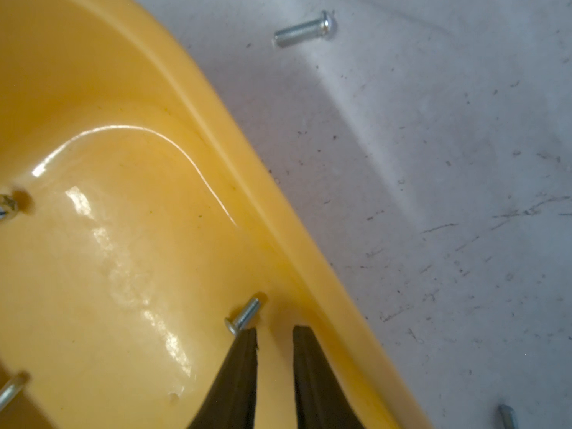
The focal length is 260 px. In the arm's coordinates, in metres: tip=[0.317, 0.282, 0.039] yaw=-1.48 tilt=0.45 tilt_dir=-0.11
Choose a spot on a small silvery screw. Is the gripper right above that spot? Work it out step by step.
Small silvery screw: at (0, 211)
Going straight down, the gripper lands at: (270, 317)
Gap right in the image ~ -0.102 m
Gap up in the image ~ 0.044 m
Image right, in the arm's axes = (cos(yaw), sin(yaw)) = (cos(-1.48), sin(-1.48)) = (0.091, -0.996)
Image up, in the arm's axes = (-sin(yaw), cos(yaw)) = (0.996, 0.091)
Move = gap right * image right + gap up * image up = -0.102 * (0.091, -0.996) + 0.044 * (0.996, 0.091) = (0.035, 0.106) m
Goal = tip + move = (0.317, 0.282) + (0.035, 0.106) = (0.352, 0.388) m
Length of the move = sqrt(0.035**2 + 0.106**2) = 0.112 m
Lined up (within 0.02 m)? 0.112 >= 0.02, so no
